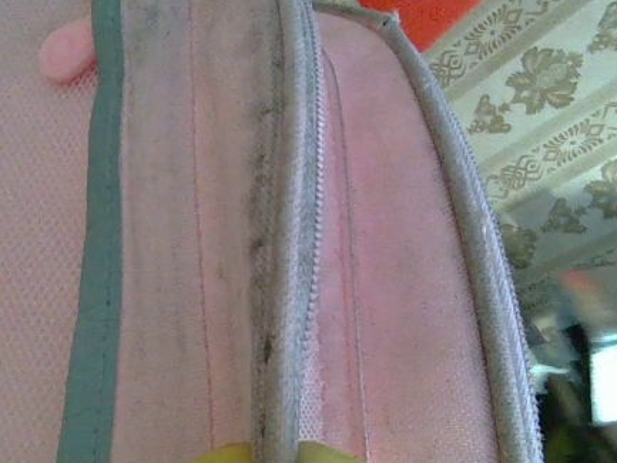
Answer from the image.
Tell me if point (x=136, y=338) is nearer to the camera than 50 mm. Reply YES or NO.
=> NO
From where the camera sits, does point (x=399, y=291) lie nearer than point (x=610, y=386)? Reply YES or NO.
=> YES
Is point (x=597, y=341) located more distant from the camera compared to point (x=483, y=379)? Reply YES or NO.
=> YES
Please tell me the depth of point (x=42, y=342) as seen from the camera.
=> 131 mm
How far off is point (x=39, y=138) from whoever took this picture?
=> 155 mm
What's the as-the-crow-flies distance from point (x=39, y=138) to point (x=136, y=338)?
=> 74 mm
